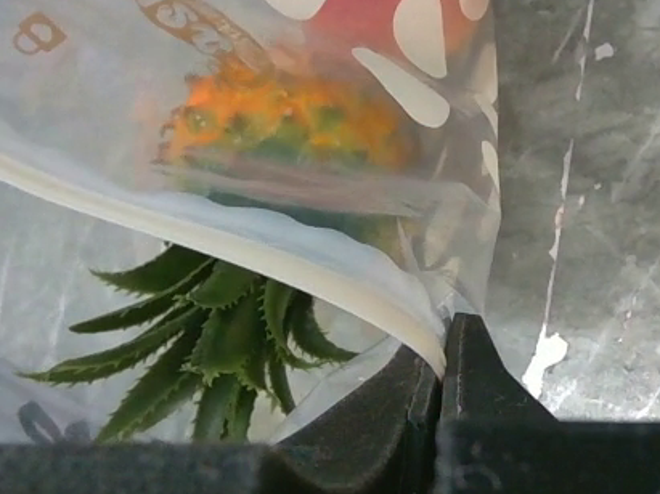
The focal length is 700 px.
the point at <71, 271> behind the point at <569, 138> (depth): 10.3 in.
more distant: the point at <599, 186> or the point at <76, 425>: The point at <76, 425>.
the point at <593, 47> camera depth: 10.5 in.
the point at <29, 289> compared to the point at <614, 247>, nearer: The point at <614, 247>.
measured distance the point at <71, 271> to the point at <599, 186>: 15.5 in.
